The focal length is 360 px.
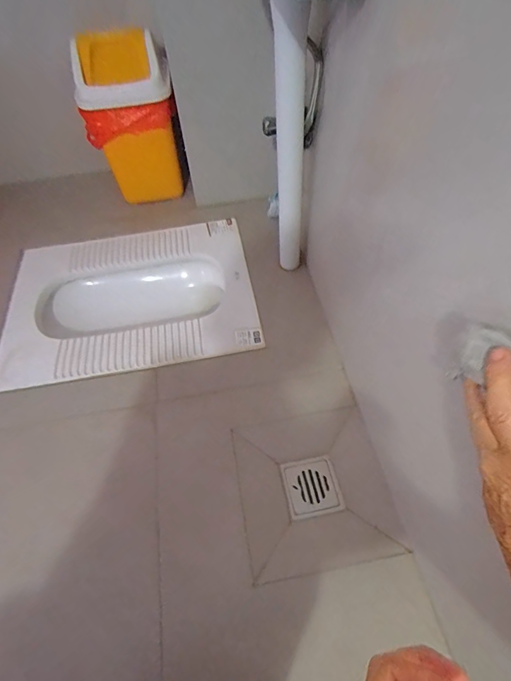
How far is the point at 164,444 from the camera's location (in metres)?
0.678

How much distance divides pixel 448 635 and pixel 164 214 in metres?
1.217

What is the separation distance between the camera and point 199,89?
899 mm

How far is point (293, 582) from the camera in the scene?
56.0 centimetres

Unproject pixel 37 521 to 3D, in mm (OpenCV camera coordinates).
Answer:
(-383, 317, 638)

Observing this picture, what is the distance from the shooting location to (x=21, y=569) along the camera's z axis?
23.26 inches

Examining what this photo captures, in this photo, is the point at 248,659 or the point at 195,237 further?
the point at 195,237

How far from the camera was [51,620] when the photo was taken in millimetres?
549

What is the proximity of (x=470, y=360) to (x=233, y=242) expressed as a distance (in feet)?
2.697

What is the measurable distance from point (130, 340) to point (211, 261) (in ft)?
1.108

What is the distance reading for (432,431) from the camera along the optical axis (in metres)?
0.666

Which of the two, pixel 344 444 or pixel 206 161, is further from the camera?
pixel 206 161

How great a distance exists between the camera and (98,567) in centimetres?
58.8

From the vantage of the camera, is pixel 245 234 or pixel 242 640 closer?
pixel 242 640

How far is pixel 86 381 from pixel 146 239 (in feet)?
1.552

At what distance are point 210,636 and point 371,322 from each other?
2.061 feet

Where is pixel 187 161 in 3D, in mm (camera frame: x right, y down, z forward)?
(-193, -505, 1023)

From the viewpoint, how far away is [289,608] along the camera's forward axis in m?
0.549

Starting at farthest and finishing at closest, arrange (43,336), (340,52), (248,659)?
(43,336) → (340,52) → (248,659)

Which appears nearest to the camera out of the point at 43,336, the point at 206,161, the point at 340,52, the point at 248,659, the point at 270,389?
the point at 248,659

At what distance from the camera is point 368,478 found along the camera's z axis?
25.23 inches

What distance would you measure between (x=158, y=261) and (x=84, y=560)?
0.712 meters

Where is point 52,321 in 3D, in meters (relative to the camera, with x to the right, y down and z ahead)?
(-0.522, -0.048, 0.935)
